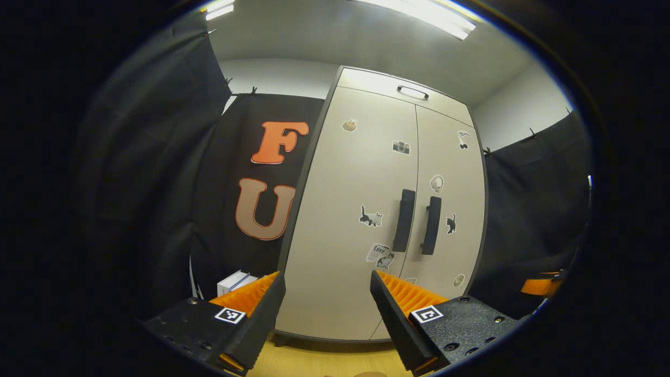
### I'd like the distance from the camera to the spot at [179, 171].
From where the picture was taken, the spot at [179, 171] is about 52.8 cm away.

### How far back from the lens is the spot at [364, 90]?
Along the camera's viewing axis, the spot at [364, 90] is 43.4 cm out.

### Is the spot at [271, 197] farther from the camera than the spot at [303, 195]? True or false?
true

